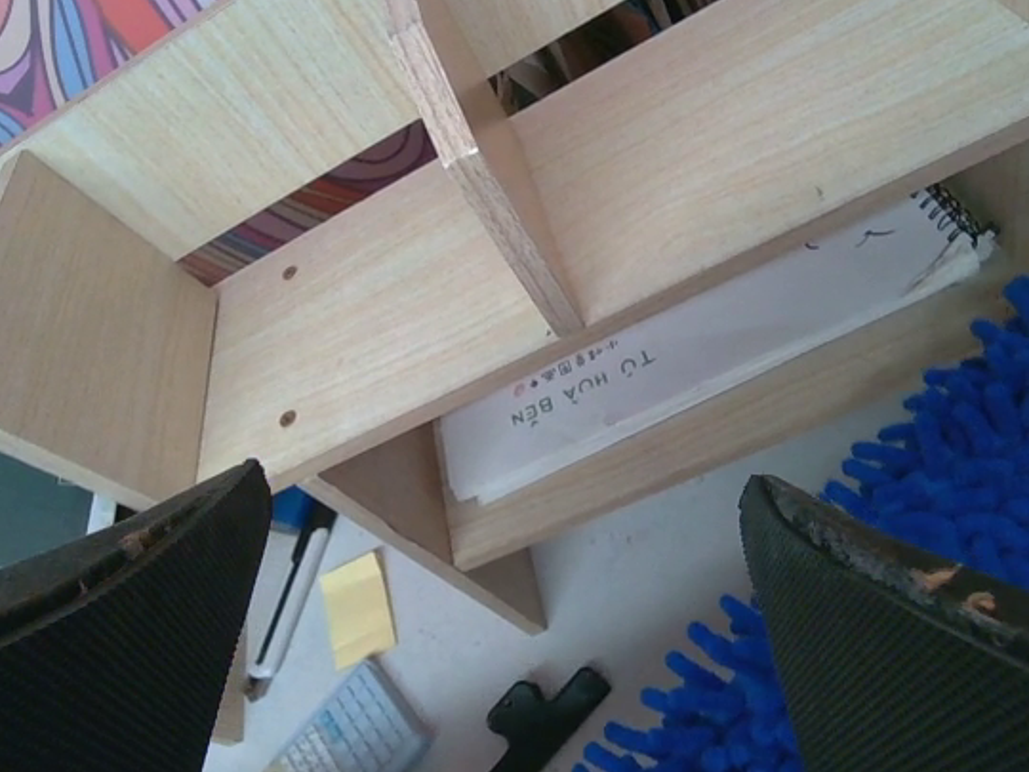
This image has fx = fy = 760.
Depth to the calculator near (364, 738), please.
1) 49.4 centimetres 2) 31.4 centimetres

1)

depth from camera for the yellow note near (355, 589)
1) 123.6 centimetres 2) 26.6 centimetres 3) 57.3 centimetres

3)

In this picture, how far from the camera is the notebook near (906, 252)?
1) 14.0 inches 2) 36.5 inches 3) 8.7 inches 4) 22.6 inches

1)

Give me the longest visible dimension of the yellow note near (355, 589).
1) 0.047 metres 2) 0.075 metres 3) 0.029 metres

2)

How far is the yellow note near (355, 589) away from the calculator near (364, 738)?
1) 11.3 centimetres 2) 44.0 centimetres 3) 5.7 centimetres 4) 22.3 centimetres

1)

